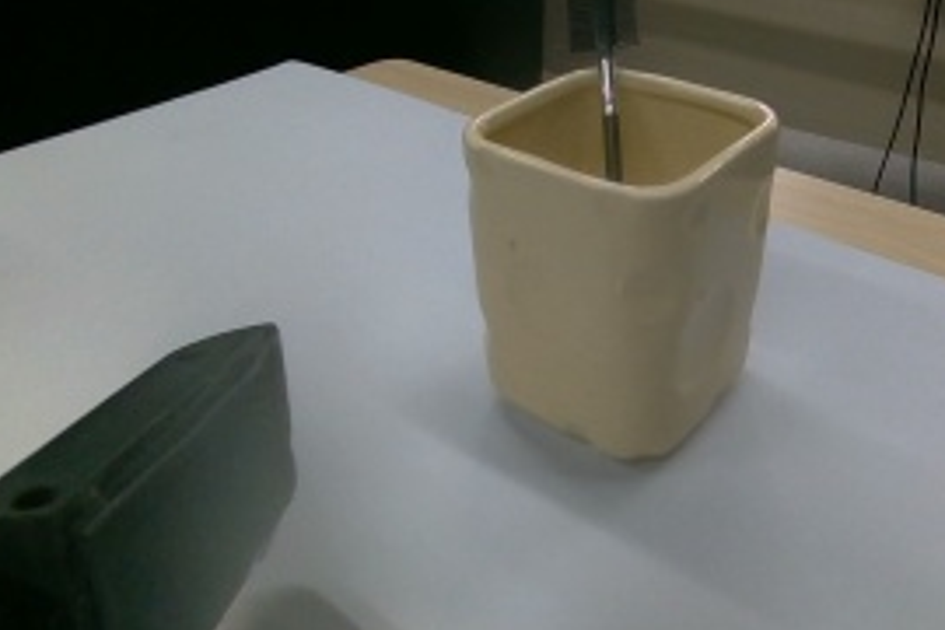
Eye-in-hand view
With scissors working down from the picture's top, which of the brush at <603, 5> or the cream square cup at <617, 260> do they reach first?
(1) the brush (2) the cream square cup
1
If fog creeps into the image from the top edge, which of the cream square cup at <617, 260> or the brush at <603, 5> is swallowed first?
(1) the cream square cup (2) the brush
2
